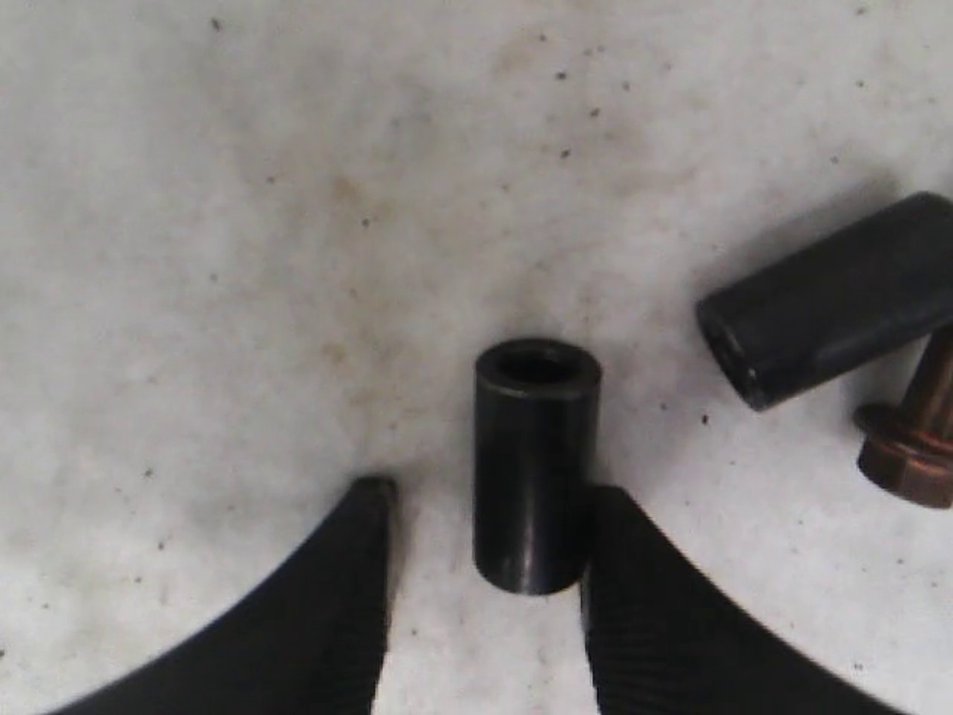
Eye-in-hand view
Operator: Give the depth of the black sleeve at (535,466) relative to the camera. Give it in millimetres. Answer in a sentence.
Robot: From where the picture was taken, the black sleeve at (535,466) is about 97mm away.
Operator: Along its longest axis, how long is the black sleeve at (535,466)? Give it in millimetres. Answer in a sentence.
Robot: The estimate for the length of the black sleeve at (535,466) is 37mm.
